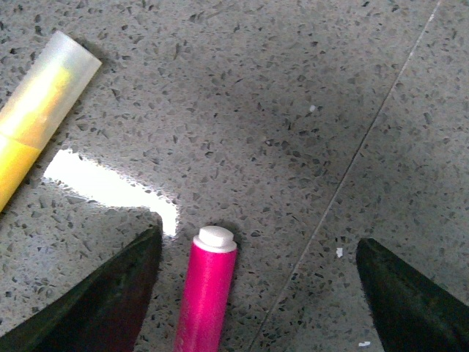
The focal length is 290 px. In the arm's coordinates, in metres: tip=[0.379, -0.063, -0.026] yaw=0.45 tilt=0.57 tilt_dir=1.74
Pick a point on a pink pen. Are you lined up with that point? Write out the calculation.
Pink pen: pixel (207, 294)
Going straight down, the gripper lands at: (253, 241)
Error right in the picture ≈ -0.018 m
Error up in the picture ≈ -0.015 m
Picture right, in the arm's axes = (cos(yaw), sin(yaw)) = (cos(0.45), sin(0.45)) = (0.900, 0.435)
Picture up, in the arm's axes = (-sin(yaw), cos(yaw)) = (-0.435, 0.900)
Move = error right × picture right + error up × picture up = -0.018 × (0.900, 0.435) + (-0.015) × (-0.435, 0.900) = (-0.010, -0.021) m
Goal = tip + move = (0.379, -0.063) + (-0.010, -0.021) = (0.369, -0.084) m
Distance to move = √((-0.010)² + (-0.021)²) = 0.023 m
Lined up (within 0.02 m)? 0.023 ≥ 0.02, so no
